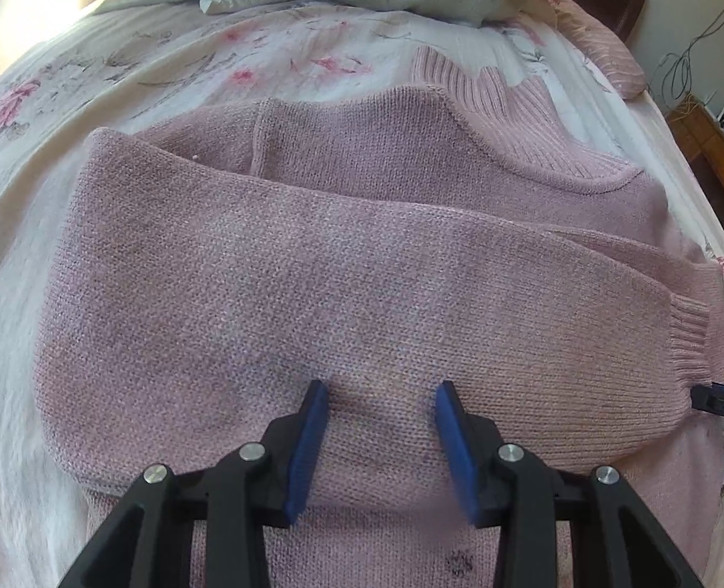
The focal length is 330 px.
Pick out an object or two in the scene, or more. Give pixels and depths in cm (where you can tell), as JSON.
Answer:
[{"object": "pink knitted sweater", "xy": [358, 279], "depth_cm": 12.9}, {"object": "pink striped cushion", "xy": [606, 53]}, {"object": "floral bedsheet", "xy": [12, 291]}]

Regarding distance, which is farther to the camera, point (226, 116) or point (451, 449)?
point (226, 116)

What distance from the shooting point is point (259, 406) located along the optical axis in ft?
0.353

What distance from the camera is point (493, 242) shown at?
0.141 meters

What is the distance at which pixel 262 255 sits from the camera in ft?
0.410

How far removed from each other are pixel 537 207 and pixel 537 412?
0.108 m

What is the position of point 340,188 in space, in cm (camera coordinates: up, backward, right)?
(4.9, -15.0, -1.0)

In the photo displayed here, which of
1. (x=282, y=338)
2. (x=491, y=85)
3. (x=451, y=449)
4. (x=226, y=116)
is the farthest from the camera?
(x=491, y=85)

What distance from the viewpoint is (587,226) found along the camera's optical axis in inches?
6.34

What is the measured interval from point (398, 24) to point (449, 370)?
1.146ft

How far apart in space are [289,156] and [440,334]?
10.6cm

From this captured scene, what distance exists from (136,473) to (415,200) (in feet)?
0.540

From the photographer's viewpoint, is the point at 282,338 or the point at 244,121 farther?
the point at 244,121

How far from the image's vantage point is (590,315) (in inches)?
5.29

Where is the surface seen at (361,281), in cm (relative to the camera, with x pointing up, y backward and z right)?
(0.5, -12.9, 0.0)

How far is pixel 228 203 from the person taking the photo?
13.2 centimetres

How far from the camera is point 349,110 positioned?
0.145 m

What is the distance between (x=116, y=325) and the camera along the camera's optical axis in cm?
9.7
